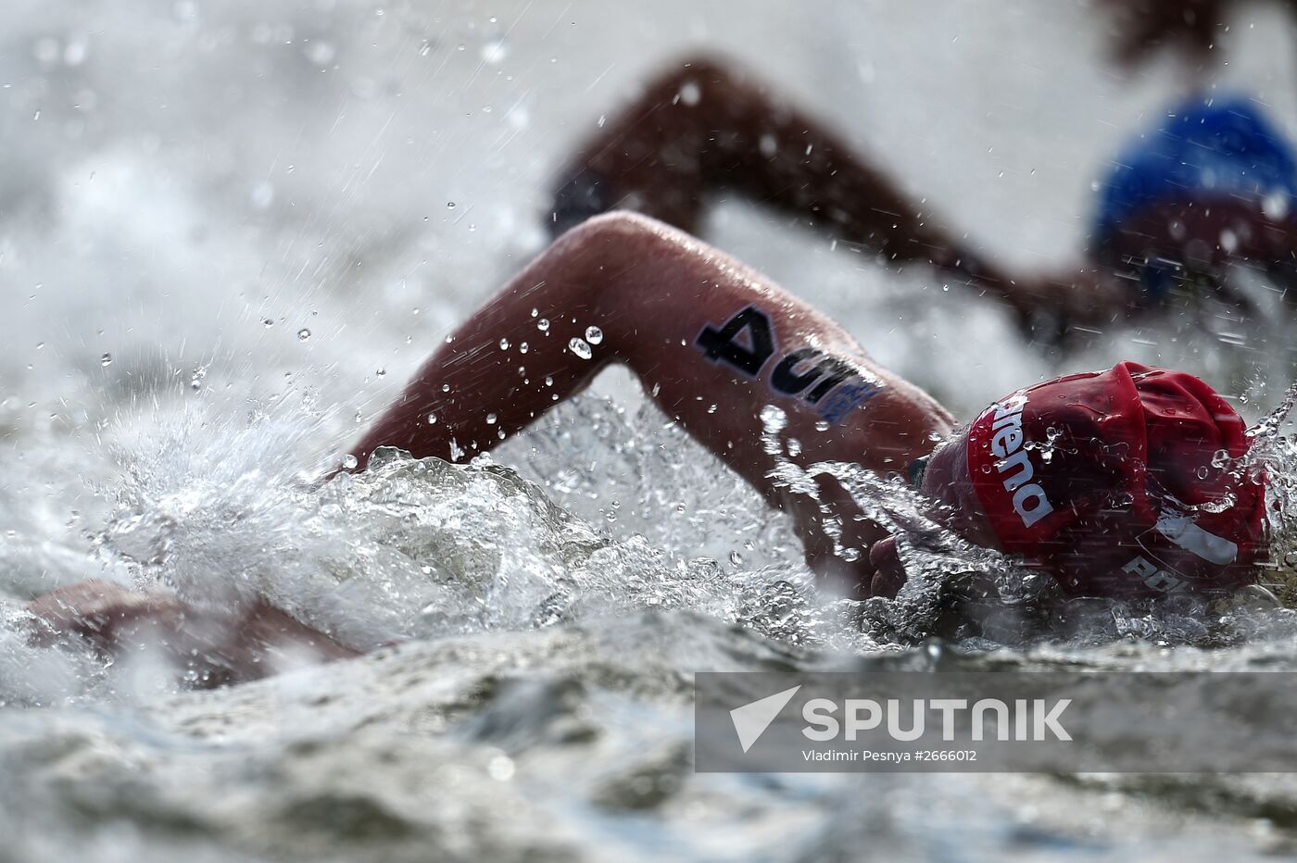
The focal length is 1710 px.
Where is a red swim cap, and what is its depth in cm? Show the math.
Location: (1121, 482)
Edges: (968, 438), (1261, 524)
Apparent size = √((1261 − 968)² + (524 − 438)²) = 305 px
Real size ≈ 21.0 cm
Depth = focal length × real size ÷ apparent size = 1710 × 21.0 ÷ 305 = 117.7 cm
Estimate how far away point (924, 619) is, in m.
1.199
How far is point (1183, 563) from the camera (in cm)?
116.7
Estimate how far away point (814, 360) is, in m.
1.357
